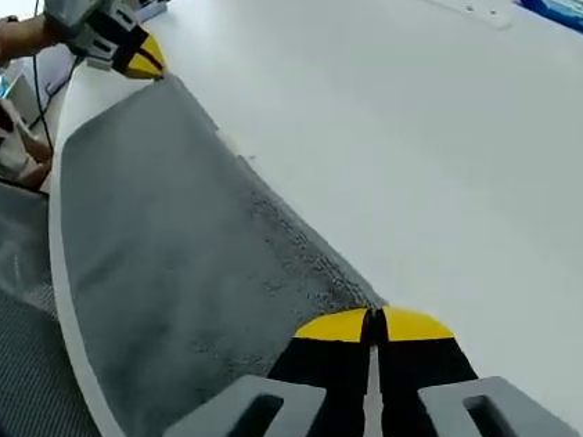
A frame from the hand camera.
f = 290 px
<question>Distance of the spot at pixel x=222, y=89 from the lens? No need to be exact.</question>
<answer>26 centimeters</answer>
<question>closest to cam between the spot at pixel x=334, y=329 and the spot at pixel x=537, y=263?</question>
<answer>The spot at pixel x=334, y=329</answer>
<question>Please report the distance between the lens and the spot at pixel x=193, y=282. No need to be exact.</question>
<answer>17 centimeters</answer>
